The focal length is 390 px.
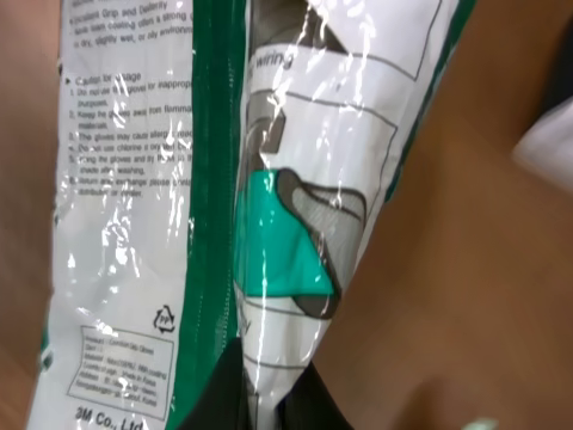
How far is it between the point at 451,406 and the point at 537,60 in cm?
23.7

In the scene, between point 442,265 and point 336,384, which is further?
point 442,265

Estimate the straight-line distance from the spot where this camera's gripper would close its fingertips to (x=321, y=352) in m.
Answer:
0.136

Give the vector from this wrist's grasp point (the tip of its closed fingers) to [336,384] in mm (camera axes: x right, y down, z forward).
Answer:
(33, 61, 126)

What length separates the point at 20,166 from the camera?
0.200 metres

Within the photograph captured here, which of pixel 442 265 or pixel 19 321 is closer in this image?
pixel 19 321

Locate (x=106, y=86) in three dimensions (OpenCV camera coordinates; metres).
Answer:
(-0.093, -0.066, 0.194)

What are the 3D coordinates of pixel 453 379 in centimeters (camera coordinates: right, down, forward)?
(9.9, 9.8, 23.5)

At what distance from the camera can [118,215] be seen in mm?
185

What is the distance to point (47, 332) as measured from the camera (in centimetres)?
19.2

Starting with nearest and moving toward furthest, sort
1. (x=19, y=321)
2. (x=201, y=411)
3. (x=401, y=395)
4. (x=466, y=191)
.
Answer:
1. (x=201, y=411)
2. (x=19, y=321)
3. (x=401, y=395)
4. (x=466, y=191)

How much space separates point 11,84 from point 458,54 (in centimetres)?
27.5

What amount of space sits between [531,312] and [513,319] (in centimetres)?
1.4

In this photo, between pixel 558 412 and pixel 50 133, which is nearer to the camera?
pixel 50 133

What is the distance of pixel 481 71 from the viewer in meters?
0.264

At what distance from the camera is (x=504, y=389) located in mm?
241

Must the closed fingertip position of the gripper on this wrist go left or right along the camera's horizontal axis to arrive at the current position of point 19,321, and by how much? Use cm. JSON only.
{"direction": "left", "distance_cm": 13.3}

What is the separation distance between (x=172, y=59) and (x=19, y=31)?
10.6 centimetres

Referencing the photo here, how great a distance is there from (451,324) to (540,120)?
13.5 cm

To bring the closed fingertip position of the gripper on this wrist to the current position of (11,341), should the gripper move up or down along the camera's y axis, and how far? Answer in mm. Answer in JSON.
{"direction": "down", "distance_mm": 30}

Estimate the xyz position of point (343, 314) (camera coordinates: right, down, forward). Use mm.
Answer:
(32, 58, 226)

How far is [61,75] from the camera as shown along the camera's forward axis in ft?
0.680

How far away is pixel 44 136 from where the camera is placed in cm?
20.4

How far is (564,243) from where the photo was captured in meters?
0.262

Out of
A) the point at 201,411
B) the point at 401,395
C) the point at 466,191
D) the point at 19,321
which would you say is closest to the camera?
the point at 201,411

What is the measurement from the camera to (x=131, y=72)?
188mm

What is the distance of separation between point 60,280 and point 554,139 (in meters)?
0.292
